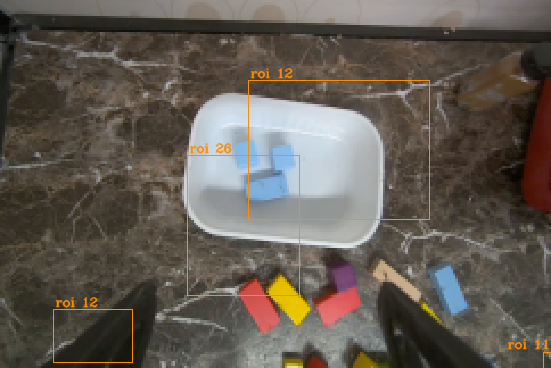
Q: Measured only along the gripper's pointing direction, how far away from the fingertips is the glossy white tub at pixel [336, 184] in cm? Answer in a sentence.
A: The along-axis distance from the fingertips to the glossy white tub at pixel [336, 184] works out to 23.2 cm.
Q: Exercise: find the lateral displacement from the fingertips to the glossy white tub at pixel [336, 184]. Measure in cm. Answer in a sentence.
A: Centering the tool tip on the glossy white tub at pixel [336, 184] calls for a sideways translation of 10.6 cm right.
